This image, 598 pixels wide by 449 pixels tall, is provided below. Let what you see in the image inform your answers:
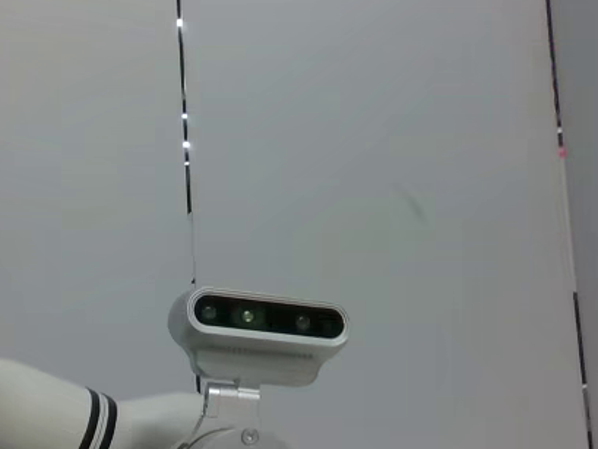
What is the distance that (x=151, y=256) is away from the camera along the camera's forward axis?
2.804ft

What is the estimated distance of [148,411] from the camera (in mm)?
557

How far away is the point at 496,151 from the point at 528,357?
8.54 inches

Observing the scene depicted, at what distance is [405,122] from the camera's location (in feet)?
3.044

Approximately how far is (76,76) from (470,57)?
0.410m

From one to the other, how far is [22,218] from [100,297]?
10.5 cm

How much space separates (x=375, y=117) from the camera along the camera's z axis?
3.021ft

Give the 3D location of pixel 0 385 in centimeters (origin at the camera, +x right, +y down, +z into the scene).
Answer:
(-17.4, 9.4, 51.3)

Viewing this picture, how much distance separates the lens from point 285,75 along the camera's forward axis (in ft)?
2.964

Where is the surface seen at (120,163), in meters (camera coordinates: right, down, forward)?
(-0.174, -0.060, 0.855)

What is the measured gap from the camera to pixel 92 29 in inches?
33.88

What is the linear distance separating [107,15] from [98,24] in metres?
0.013

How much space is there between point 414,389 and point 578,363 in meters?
0.181

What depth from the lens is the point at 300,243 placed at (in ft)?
2.925

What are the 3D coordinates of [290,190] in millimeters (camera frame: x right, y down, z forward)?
(-9, -34, 894)

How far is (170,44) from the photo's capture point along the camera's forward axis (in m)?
0.877

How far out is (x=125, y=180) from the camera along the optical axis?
0.855 meters

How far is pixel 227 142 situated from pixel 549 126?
0.347 m
